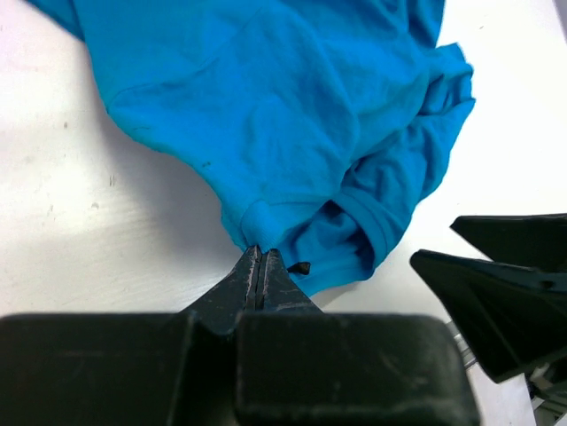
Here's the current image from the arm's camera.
Could you check which is nearer to the camera, the surface at <428, 243> or the surface at <283, 59>?
A. the surface at <428, 243>
B. the surface at <283, 59>
B
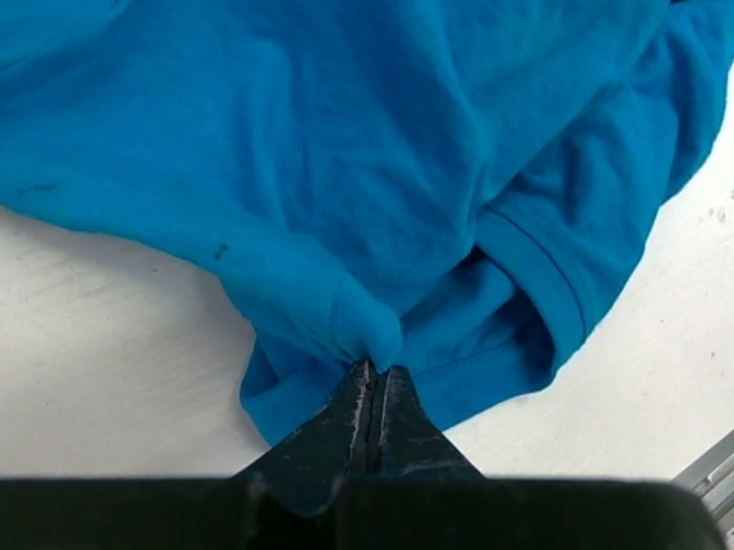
Could you check which is nearer to the camera, the surface at <531, 311> or the surface at <675, 311>?
A. the surface at <531, 311>
B. the surface at <675, 311>
A
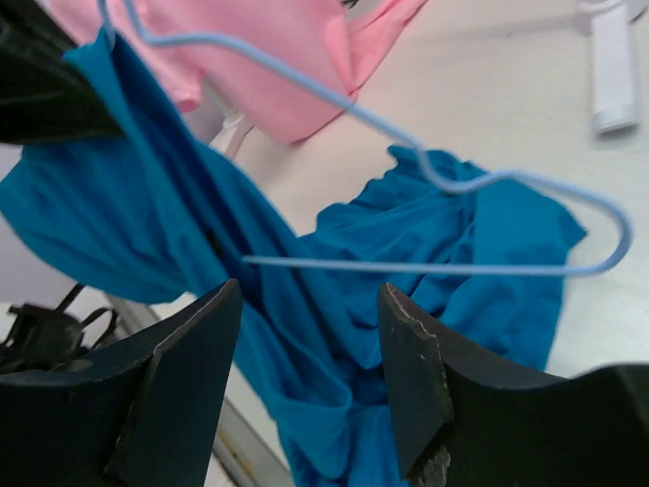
Could you check which is nearer to the camera, the surface at <124, 476> or the surface at <69, 181>?
A. the surface at <69, 181>
B. the surface at <124, 476>
B
